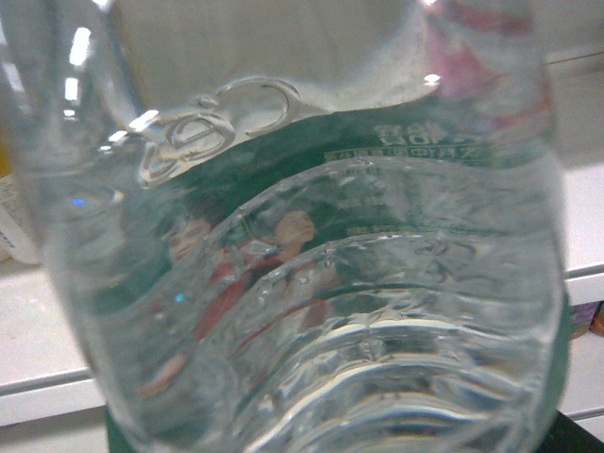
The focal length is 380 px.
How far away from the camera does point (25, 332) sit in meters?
0.33

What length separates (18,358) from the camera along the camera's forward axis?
0.31 m

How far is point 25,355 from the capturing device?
0.31 metres

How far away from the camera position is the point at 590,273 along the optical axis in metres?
0.28

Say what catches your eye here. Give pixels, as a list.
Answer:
- dark green label (311,282)
